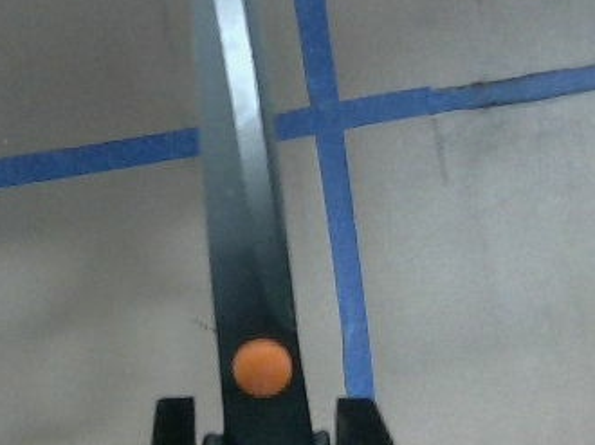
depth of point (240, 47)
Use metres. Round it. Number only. 0.14
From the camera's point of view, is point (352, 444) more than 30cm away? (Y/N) N
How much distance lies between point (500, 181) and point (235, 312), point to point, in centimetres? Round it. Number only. 19
